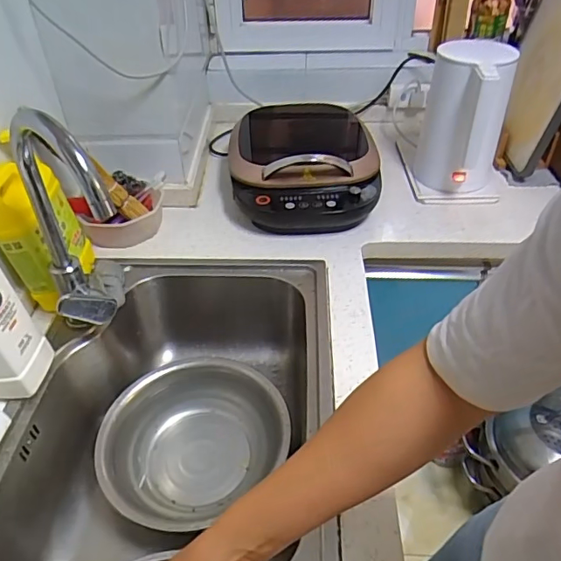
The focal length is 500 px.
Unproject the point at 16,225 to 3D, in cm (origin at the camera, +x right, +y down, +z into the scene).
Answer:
(-35.8, -7.4, 67.5)

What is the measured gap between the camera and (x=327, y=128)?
1.46m

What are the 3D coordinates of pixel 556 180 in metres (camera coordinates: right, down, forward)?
(0.556, -0.202, 1.028)

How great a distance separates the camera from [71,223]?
2.621ft

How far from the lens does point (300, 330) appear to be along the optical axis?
82.3 cm

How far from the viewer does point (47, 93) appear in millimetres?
817

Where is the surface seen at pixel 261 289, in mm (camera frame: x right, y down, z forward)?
(-33, 16, 874)

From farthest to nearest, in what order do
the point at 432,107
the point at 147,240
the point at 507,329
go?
the point at 432,107 → the point at 147,240 → the point at 507,329

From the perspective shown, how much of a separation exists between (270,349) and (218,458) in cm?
21.8

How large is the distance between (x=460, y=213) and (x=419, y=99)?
1.310ft

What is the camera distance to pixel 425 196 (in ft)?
3.32

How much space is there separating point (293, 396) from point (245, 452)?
0.13 metres

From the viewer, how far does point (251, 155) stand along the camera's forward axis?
1.50 metres

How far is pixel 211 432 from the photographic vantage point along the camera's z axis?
80.2 cm

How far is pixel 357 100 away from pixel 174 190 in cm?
55.4

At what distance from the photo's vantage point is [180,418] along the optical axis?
80.9 centimetres

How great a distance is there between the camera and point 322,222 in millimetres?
901

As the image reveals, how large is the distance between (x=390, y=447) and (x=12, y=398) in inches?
20.30

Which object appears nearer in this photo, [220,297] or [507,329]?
[507,329]

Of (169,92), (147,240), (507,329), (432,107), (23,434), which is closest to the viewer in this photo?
(507,329)

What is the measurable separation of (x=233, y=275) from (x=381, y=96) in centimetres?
68.1

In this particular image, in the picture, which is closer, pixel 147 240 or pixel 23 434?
pixel 23 434

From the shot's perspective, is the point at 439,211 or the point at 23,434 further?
the point at 439,211
